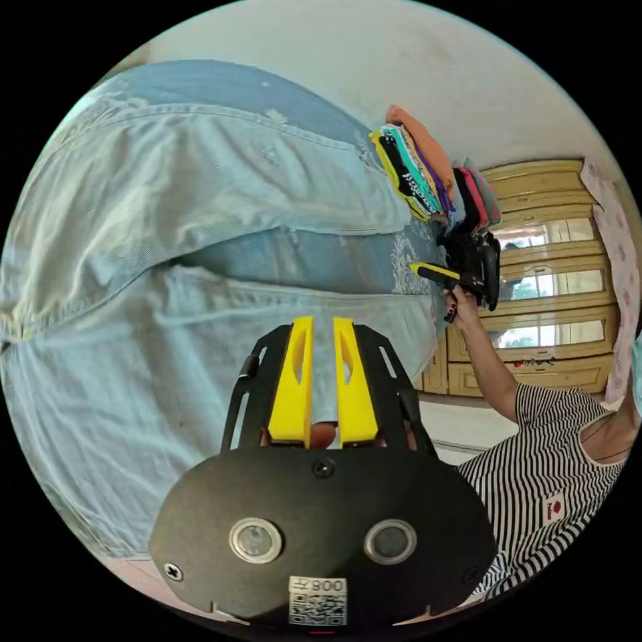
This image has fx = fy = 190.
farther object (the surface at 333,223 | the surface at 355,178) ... surface at 355,178
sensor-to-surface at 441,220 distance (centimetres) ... 96.8
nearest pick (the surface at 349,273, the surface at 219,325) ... surface at 219,325
